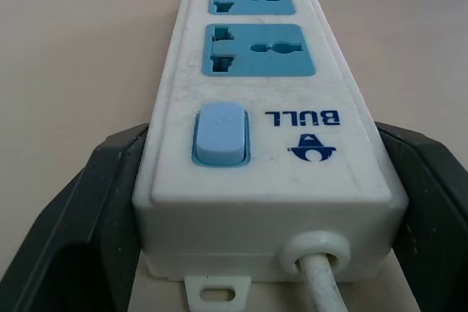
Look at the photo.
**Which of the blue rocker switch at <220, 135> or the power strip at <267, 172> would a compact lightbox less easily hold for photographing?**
the power strip

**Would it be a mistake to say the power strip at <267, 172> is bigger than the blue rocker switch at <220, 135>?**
no

